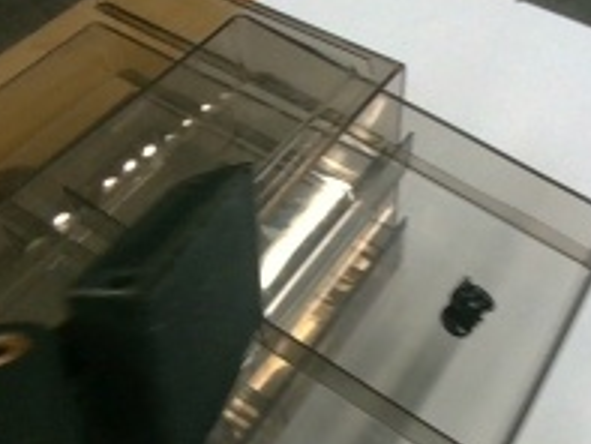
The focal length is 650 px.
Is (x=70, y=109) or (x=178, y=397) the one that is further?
(x=70, y=109)

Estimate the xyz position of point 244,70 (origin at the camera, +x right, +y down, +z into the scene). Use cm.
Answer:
(-1.5, -4.8, 21.1)

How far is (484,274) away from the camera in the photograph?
188mm

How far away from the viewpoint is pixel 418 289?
19.3cm

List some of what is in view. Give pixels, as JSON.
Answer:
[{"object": "clear smoky-plastic organizer box", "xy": [241, 106]}]

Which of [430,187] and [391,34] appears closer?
[430,187]

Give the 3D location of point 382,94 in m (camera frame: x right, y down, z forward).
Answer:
(0.025, -0.036, 0.184)

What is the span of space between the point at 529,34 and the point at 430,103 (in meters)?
0.08

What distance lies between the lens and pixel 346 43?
0.19m

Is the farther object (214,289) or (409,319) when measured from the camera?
(409,319)

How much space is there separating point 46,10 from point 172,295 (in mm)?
203

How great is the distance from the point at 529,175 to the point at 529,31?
20.8 centimetres

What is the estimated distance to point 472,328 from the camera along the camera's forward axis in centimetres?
17.6

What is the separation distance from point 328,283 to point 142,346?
0.12 meters

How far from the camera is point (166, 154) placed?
0.19m

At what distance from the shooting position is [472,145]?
0.18 m

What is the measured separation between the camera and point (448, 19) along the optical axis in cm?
35.8

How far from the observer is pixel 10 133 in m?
0.25
